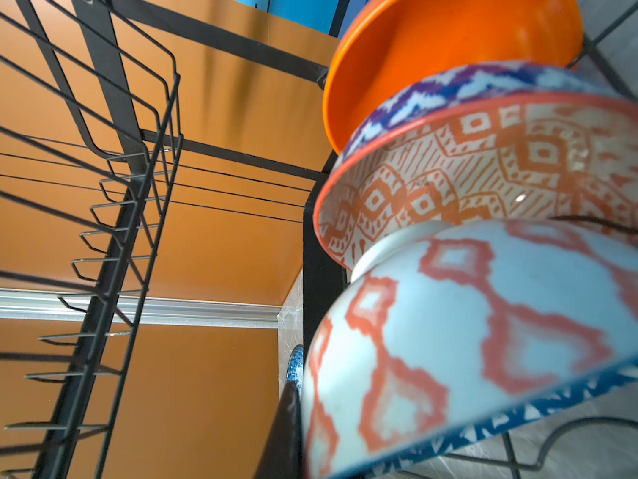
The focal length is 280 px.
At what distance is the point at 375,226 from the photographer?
0.525ft

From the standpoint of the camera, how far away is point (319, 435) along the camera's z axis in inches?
2.49

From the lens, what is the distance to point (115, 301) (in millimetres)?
116

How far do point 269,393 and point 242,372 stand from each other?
7.6cm

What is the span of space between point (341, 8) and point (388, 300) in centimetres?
31.0

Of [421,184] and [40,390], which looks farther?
[40,390]

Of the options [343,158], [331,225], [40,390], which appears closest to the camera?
[343,158]

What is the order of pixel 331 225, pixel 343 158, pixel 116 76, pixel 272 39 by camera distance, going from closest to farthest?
pixel 343 158
pixel 331 225
pixel 116 76
pixel 272 39

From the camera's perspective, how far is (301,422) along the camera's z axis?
0.251ft

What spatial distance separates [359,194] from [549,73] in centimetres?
8.2

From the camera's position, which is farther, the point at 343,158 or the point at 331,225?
the point at 331,225

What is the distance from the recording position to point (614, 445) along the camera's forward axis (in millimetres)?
116

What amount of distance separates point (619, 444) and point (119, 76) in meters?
0.31

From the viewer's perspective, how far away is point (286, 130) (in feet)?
1.22

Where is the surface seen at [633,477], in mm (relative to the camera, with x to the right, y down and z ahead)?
(114, 81, 110)

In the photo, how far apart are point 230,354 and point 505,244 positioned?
28.35 inches

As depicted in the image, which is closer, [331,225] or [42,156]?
[331,225]

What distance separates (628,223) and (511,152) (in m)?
0.04

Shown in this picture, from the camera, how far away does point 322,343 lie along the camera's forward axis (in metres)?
0.08

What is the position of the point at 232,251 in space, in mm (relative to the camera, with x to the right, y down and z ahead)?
(-172, 22, 560)

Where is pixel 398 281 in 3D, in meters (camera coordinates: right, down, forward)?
(0.018, 0.009, 0.067)

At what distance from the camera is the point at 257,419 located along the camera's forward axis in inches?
24.88

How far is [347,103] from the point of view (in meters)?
0.15
